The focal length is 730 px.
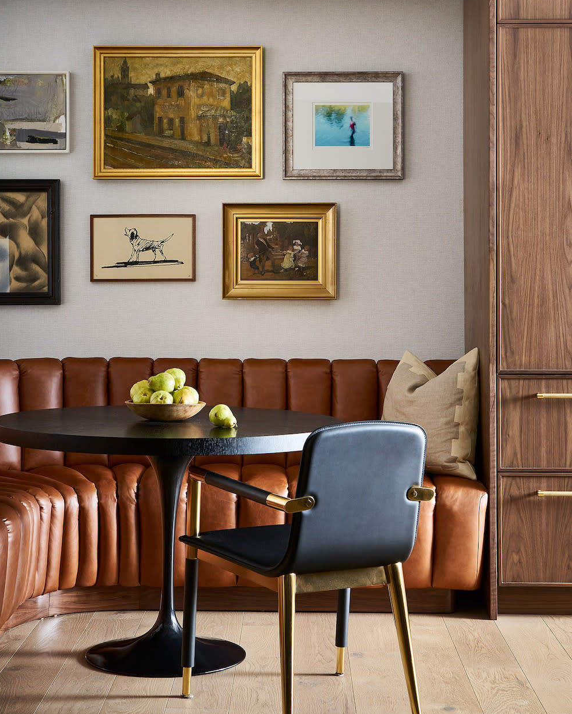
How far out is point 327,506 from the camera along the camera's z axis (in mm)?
1690

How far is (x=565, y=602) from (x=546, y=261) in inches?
53.8

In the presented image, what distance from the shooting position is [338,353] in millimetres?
3619

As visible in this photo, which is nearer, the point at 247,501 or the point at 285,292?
the point at 247,501

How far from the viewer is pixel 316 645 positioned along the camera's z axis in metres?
2.54

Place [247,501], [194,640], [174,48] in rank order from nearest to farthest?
[194,640], [247,501], [174,48]

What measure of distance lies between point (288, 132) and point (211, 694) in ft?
8.43

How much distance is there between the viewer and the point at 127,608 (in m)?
2.85

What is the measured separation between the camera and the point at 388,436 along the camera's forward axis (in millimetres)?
1706

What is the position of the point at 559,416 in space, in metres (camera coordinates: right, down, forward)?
(1.08, 0.23, 2.86)

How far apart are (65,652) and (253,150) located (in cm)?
239

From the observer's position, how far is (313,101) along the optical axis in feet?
11.8

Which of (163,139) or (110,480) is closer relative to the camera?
(110,480)

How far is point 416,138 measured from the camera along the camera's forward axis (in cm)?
360

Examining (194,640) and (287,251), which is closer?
(194,640)

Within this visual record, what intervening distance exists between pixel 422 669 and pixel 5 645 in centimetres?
141

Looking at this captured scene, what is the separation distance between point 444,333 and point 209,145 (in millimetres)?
1489

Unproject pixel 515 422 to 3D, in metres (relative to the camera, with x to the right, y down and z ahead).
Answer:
(0.91, 0.26, 2.87)

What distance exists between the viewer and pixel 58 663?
2346 mm

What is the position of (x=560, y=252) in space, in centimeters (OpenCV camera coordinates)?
(109, -41, 288)

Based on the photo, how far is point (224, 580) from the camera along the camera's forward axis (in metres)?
2.79

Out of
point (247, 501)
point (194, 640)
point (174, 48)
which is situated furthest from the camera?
point (174, 48)

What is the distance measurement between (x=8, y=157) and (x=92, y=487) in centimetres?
183
